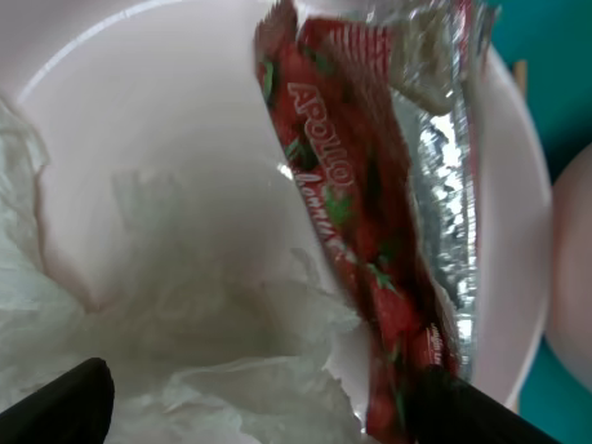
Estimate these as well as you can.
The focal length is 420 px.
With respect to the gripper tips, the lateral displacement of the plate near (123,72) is 4.3 centimeters to the left.
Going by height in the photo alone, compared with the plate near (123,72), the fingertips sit lower.
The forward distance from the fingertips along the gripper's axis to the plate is 6.5 centimeters.
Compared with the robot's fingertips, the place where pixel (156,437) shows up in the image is lower.
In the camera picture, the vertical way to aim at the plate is up.
